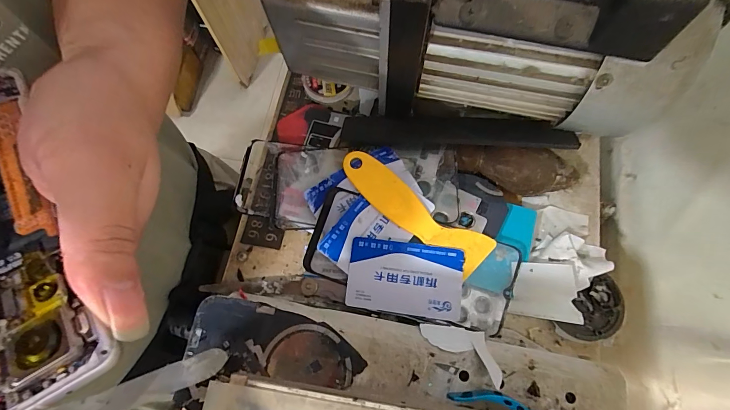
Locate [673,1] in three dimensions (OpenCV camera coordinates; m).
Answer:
(0.149, -0.099, 0.171)

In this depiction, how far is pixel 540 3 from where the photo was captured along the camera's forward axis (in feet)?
0.659

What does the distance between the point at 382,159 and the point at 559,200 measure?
160 millimetres

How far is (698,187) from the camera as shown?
28.8 cm

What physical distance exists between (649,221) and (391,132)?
25.7 cm

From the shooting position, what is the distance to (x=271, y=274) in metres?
0.298

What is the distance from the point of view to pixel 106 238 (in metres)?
0.125

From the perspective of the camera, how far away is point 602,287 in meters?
0.282

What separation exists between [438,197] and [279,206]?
138 millimetres

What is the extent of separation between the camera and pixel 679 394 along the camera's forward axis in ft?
0.864

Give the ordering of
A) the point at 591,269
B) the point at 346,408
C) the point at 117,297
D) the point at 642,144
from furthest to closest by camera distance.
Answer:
the point at 642,144
the point at 591,269
the point at 346,408
the point at 117,297

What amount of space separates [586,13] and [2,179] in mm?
296

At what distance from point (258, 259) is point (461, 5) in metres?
0.239

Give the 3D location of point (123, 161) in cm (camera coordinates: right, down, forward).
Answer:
(-9.0, -1.6, 13.3)

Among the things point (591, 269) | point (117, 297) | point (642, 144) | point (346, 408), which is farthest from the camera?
point (642, 144)

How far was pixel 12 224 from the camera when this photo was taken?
0.137 meters

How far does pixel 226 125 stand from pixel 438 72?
4.600 feet

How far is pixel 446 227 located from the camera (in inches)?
10.90

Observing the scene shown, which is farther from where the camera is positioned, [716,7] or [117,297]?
[716,7]

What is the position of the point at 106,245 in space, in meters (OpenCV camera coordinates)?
(-0.091, 0.014, 0.124)

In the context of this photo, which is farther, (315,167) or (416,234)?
(315,167)

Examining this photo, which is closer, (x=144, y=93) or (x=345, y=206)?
(x=144, y=93)

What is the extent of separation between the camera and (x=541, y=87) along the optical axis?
0.235m
